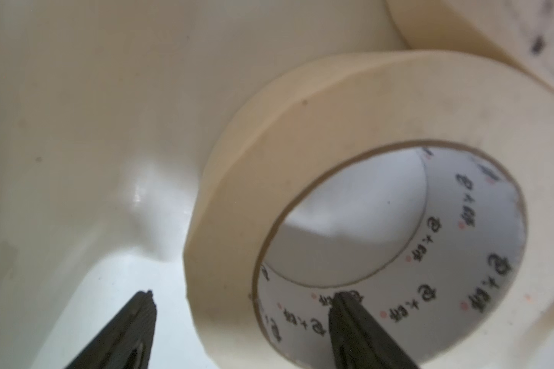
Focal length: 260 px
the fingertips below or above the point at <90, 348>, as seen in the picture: above
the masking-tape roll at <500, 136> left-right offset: right 6.4 centimeters
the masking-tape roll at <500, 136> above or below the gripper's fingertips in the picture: above
